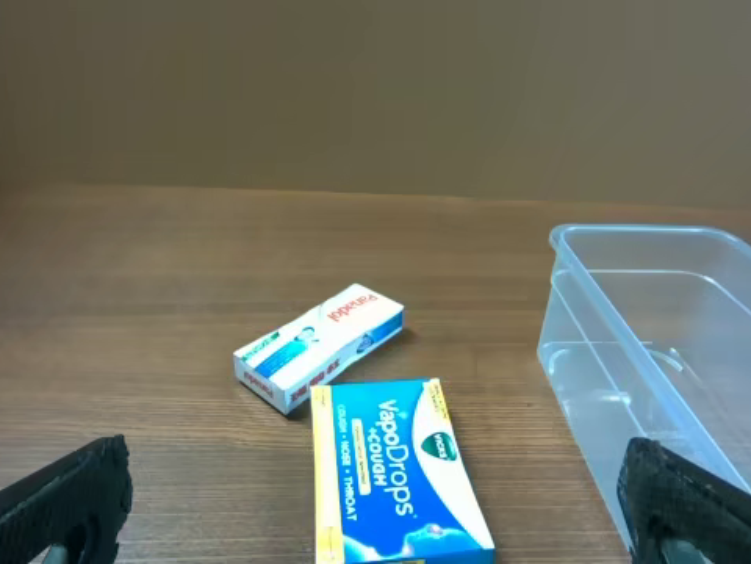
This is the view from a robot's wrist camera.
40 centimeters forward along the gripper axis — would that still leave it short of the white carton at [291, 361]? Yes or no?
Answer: no
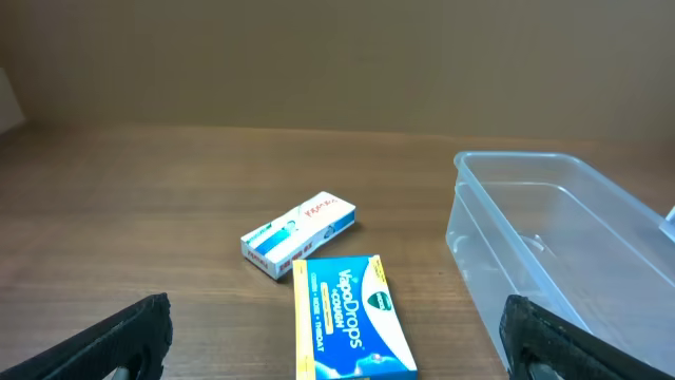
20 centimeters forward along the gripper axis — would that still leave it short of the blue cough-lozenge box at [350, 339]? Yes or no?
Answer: no
